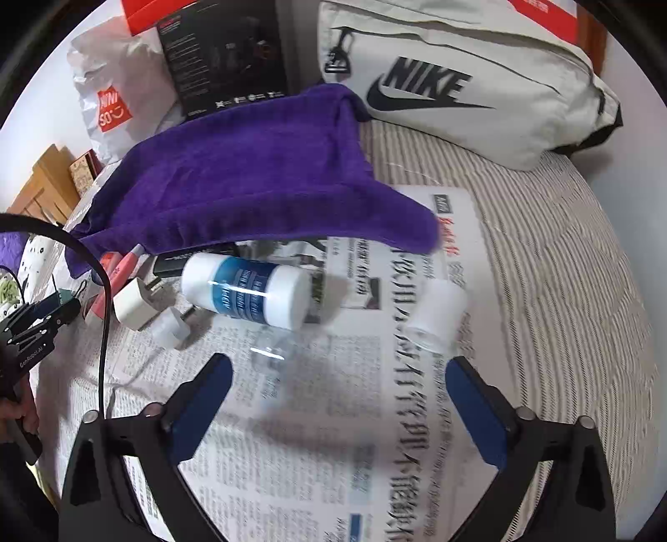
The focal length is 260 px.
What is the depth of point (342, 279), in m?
0.165
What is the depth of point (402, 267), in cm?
16.6
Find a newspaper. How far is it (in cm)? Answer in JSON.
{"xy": [353, 447], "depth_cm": 11.1}
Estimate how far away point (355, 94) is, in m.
0.246
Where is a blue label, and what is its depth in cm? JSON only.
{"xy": [237, 277], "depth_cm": 13.1}
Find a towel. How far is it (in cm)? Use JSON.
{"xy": [281, 168], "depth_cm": 22.4}
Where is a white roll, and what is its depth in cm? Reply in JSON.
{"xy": [432, 326], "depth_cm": 11.8}
